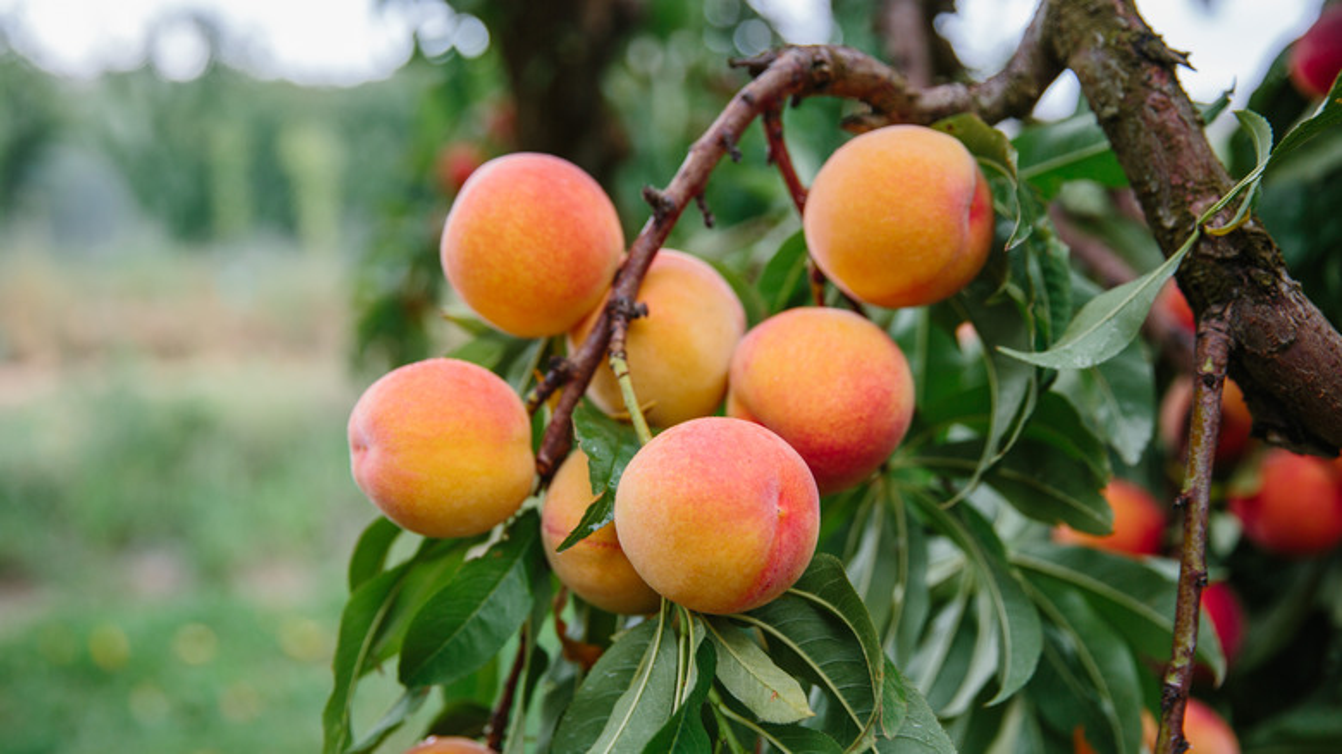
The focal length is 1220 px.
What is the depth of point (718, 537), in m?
0.35
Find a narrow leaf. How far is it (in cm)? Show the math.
Position in the image: (474, 611)
Edge pixels: (410, 686), (537, 525)
Size in the image = √((537 - 410)² + (686 - 525)²) = 205 px
Real size ≈ 6.8 cm
Distance = focal length · real size / size in the image = 1220 · 6.8 / 205 = 40.5 cm
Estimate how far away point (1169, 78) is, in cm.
40.3
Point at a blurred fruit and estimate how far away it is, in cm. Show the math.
Position in the image: (1126, 522)
Edge pixels: (1057, 541), (1163, 512)
Size in the image = √((1163 - 1057)² + (541 - 512)²) = 110 px
Real size ≈ 6.4 cm
Distance = focal length · real size / size in the image = 1220 · 6.4 / 110 = 71.0 cm
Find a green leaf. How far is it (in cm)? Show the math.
Position in the image: (1122, 594)
Edge pixels: (1028, 544), (1224, 658)
Size in the image = √((1224 - 1028)² + (658 - 544)²) = 227 px
Real size ≈ 9.7 cm
Distance = focal length · real size / size in the image = 1220 · 9.7 / 227 = 52.1 cm
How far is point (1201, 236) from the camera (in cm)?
37.4
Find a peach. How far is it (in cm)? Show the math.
Position in the image: (718, 515)
Edge pixels: (618, 489), (816, 541)
Size in the image = √((816 - 618)² + (541 - 489)²) = 205 px
Real size ≈ 6.0 cm
Distance = focal length · real size / size in the image = 1220 · 6.0 / 205 = 35.7 cm
